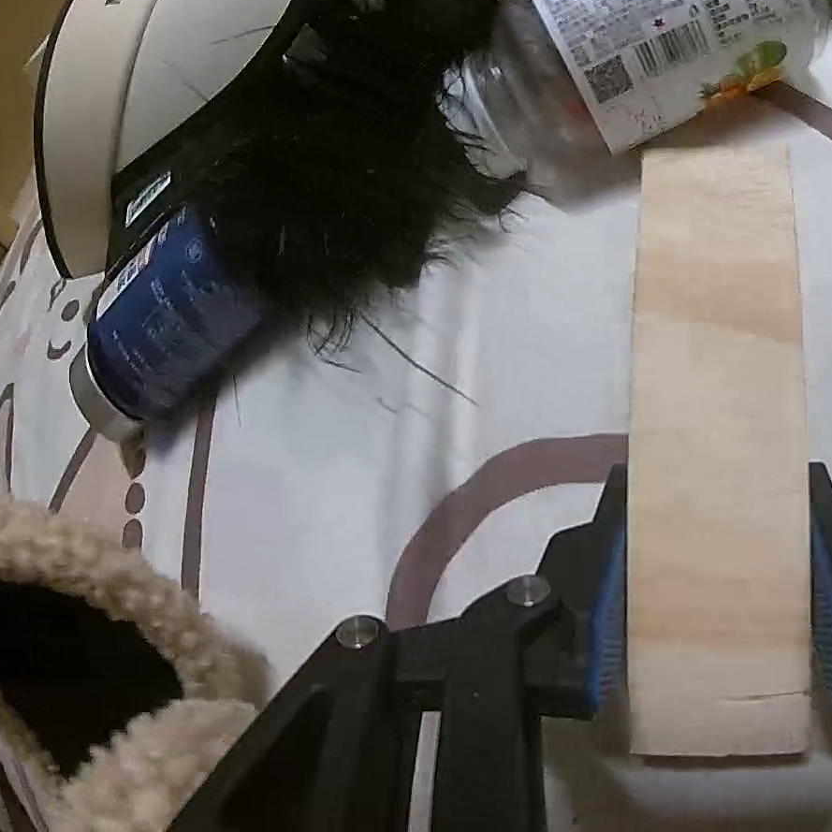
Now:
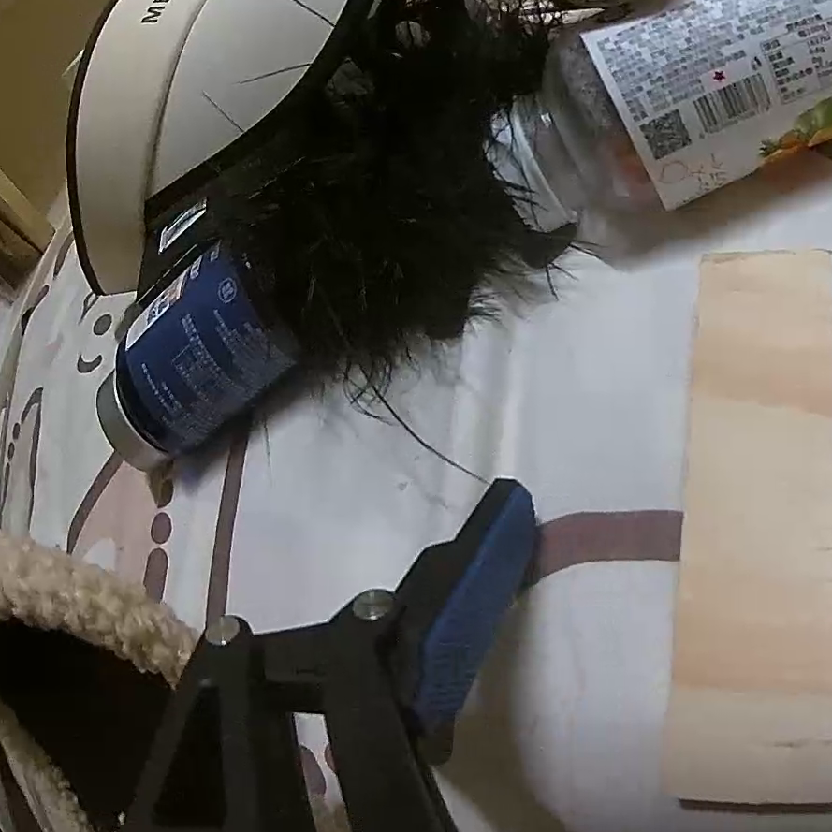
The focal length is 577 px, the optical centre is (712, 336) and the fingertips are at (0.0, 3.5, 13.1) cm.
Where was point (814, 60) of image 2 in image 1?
[750, 6]
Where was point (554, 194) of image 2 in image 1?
[504, 142]
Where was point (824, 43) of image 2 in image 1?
out of view
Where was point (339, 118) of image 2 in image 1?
[298, 83]
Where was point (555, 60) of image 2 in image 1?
[503, 16]
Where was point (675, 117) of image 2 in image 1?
[617, 63]
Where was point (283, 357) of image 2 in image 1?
[249, 312]
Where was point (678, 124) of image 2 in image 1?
[621, 70]
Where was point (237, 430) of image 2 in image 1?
[205, 392]
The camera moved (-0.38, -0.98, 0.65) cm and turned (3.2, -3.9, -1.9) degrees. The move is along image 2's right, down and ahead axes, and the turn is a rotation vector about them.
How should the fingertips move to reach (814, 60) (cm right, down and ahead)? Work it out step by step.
Same point in image 1: (750, 6)
Lens distortion: too large to triangulate
Depth ≈ 13.9 cm
Right of the camera ≈ 2.7 cm
Down from the camera ≈ -7.3 cm
Offset = (right, down, depth) − fingertips = (2.7, -7.3, 13.9) − (0.0, 3.5, 13.1) = (2.7, -10.8, 0.8) cm
Between the fingers? no
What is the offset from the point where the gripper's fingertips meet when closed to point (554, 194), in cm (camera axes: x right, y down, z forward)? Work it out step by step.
Same point in image 1: (504, 142)
Lens distortion: too large to triangulate
Depth ≈ 15.1 cm
Right of the camera ≈ -4.4 cm
Down from the camera ≈ -3.9 cm
Offset = (right, down, depth) − fingertips = (-4.4, -3.9, 15.1) − (0.0, 3.5, 13.1) = (-4.4, -7.4, 2.0) cm
Between the fingers? no
